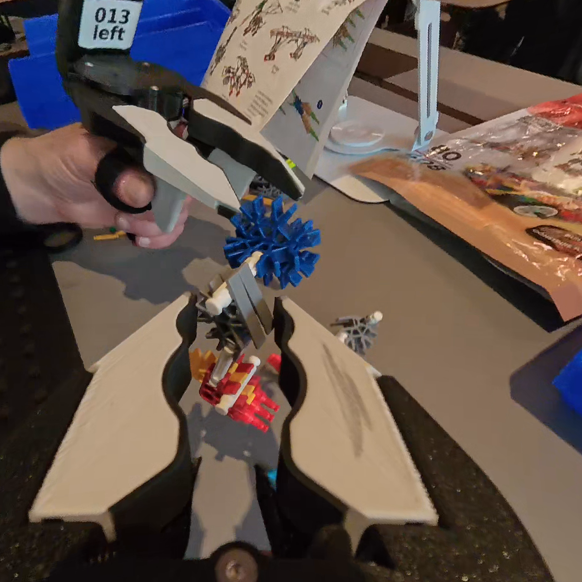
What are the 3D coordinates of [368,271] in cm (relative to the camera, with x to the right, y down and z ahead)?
(6.3, -1.3, 32.6)

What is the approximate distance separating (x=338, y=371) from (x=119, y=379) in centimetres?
5.6

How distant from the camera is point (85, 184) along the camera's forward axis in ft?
0.838

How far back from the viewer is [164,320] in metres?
0.109

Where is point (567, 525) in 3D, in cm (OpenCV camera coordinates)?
(13.9, 12.1, 19.4)

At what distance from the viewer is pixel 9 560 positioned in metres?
0.045

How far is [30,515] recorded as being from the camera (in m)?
0.052

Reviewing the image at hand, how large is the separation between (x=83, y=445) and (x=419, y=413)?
0.241 feet

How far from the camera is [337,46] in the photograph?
331 millimetres

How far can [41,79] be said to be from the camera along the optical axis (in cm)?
44.7

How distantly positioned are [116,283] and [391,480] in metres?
0.306

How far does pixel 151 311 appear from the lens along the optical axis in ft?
0.958

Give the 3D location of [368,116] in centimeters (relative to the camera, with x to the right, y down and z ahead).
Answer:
(9.3, -21.5, 52.1)

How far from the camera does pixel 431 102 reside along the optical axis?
1.344 ft

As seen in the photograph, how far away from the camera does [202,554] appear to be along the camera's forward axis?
0.563 ft

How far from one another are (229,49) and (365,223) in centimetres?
20.1
